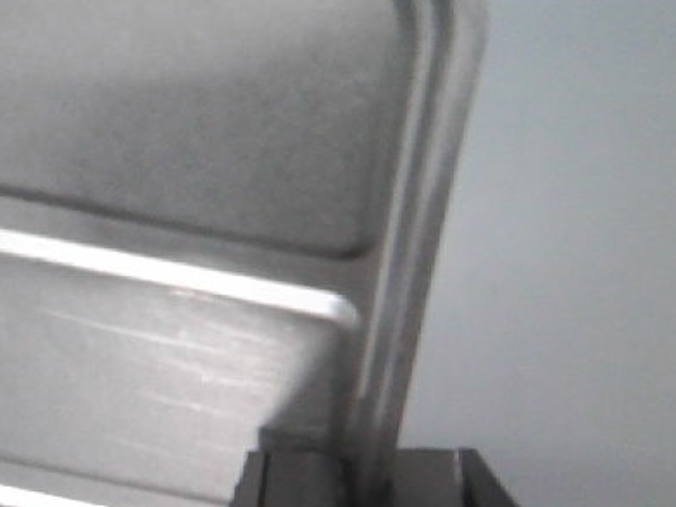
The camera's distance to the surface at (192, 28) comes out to 10.8 centimeters.
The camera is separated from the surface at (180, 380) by 12.5 centimeters.
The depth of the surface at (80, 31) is 11.1 centimeters.
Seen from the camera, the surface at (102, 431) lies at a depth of 13.0 centimeters.
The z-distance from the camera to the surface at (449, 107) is 10.3 centimeters.
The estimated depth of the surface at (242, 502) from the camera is 9.9 centimeters.
